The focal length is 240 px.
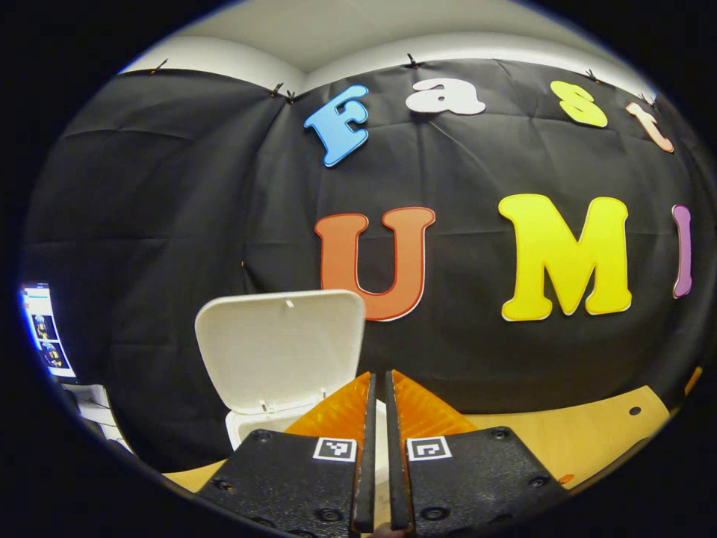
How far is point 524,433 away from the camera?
34.1 cm

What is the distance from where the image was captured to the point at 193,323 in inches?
23.31

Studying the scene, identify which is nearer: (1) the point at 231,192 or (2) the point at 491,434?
(2) the point at 491,434

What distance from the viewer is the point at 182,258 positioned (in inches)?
22.85

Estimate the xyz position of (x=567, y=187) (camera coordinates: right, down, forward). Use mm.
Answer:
(459, -219, 353)

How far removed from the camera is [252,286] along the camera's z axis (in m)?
0.720

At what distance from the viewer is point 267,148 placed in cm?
74.0

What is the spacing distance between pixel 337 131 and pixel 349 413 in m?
0.776

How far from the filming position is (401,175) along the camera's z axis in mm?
544

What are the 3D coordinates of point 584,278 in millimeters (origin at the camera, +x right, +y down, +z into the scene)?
(471, 17, 334)

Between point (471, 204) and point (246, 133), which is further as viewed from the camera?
point (246, 133)

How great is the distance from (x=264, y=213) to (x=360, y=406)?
73.3 centimetres

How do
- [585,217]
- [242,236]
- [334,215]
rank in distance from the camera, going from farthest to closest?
1. [242,236]
2. [334,215]
3. [585,217]

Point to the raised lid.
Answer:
(282, 347)

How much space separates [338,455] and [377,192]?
0.591 meters

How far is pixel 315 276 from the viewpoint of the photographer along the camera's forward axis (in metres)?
0.629

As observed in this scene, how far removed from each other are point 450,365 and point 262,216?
71.9 centimetres

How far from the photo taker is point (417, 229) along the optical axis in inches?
20.29

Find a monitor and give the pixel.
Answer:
[45, 329]
